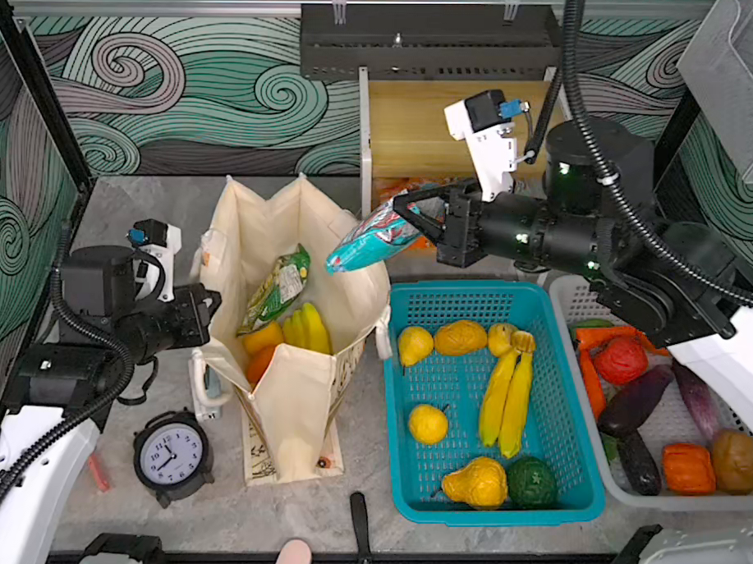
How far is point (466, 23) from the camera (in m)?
0.97
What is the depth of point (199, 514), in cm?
82.3
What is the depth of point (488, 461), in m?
0.81
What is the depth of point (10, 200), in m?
1.02
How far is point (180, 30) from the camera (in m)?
1.03
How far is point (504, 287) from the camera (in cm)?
93.8
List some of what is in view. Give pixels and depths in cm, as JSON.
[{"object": "large yellow banana bunch", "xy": [306, 327], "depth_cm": 92.5}, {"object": "green yellow snack bag", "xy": [284, 282], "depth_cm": 94.4}, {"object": "peach fruit", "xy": [271, 335], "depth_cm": 93.2}, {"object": "black alarm clock", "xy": [172, 455], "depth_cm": 84.5}, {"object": "green avocado", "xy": [531, 481], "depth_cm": 79.4}, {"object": "yellow mango", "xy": [459, 337], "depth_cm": 93.9}]
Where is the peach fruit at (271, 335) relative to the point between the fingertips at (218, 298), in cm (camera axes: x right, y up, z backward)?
4.7, -7.9, -17.6
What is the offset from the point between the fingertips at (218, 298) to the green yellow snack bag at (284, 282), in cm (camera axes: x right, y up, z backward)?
6.7, 0.2, -18.8
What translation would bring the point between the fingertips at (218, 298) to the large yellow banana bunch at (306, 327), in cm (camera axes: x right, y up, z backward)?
10.3, -6.6, -16.9
